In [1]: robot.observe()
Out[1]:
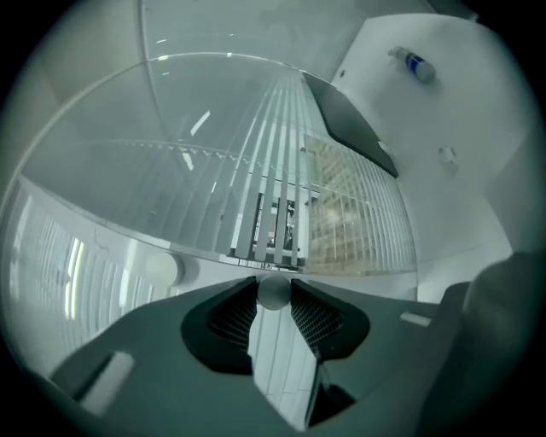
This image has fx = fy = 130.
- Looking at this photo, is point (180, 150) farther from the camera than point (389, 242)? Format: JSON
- {"value": false}
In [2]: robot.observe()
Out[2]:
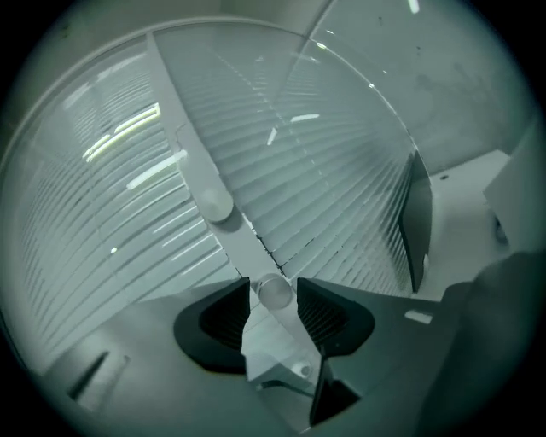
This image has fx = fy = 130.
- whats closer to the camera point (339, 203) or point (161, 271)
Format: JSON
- {"value": "point (161, 271)"}
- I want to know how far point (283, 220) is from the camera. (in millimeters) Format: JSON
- {"value_mm": 164}
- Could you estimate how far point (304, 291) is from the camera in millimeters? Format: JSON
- {"value_mm": 85}
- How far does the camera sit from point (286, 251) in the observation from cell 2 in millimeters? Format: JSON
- {"value_mm": 158}
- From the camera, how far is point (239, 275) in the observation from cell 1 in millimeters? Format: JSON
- {"value_mm": 115}
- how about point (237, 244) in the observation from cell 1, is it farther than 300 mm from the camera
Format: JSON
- {"value": false}
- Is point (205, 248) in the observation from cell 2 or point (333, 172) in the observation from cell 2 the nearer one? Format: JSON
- {"value": "point (205, 248) in the observation from cell 2"}
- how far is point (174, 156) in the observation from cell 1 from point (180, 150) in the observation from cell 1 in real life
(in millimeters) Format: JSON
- {"value_mm": 15}
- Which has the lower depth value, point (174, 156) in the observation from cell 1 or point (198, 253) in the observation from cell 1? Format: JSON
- {"value": "point (198, 253) in the observation from cell 1"}
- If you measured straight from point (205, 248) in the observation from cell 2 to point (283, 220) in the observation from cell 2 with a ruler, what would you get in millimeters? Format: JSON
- {"value_mm": 98}
